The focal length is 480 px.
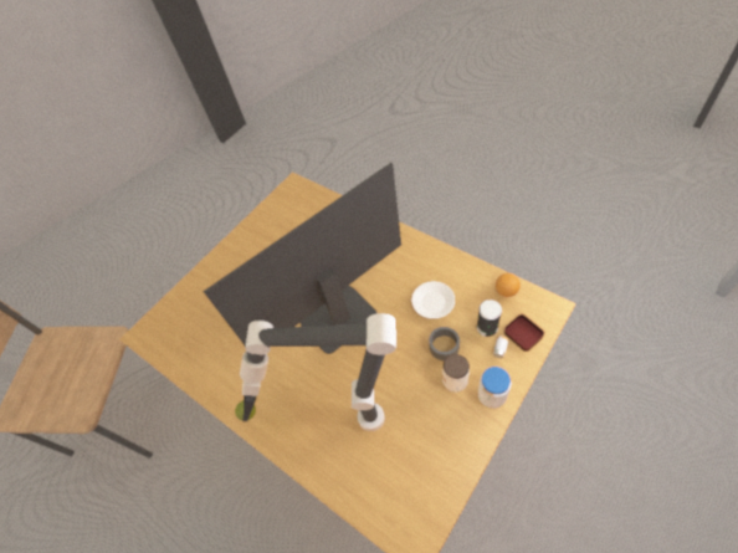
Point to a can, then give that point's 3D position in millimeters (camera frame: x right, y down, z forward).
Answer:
(488, 318), at (351, 123, 1407)

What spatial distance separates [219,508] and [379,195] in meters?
1.52

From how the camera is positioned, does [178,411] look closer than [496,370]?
No

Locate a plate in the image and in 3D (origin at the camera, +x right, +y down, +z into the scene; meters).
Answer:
[432, 300], at (0.212, 0.078, 1.597)

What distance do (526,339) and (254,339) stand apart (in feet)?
2.72

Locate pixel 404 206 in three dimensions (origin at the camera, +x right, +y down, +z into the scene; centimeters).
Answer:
(20.8, -40.9, 282.1)

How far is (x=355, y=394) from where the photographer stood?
3.985ft

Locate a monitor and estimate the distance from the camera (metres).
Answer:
(316, 265), 1.330 metres

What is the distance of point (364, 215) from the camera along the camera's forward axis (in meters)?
1.33

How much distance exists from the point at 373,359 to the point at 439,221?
5.985 ft

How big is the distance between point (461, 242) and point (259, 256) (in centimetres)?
166.3

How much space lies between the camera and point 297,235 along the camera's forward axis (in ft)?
3.94

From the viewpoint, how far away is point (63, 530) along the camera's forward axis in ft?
6.74

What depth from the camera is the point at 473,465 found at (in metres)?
1.30

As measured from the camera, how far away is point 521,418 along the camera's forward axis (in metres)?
2.07

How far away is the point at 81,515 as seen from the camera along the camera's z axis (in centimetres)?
208.0

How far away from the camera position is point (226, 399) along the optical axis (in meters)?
1.50

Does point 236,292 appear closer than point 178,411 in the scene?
Yes

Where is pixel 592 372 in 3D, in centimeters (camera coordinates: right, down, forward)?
(99.8, 42.7, 214.4)

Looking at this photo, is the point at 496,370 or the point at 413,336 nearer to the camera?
the point at 496,370
